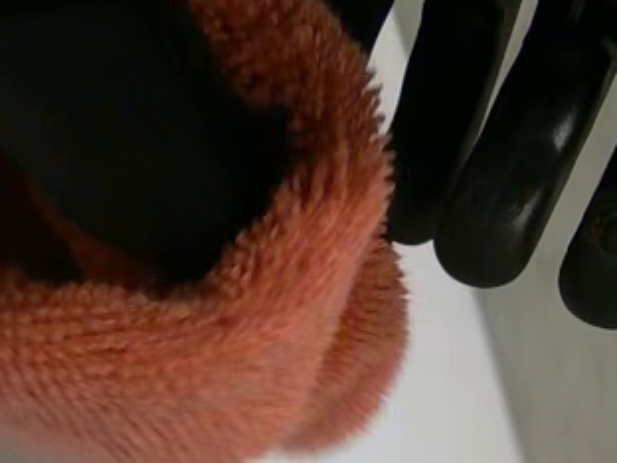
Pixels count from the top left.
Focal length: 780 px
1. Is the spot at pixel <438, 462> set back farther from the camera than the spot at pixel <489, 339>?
No.
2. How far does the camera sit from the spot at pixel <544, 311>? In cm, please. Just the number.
64.3
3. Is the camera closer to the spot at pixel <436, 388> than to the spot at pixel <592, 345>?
Yes.
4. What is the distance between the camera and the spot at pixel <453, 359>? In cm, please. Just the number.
54.7
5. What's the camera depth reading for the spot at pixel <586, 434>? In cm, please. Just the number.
62.3
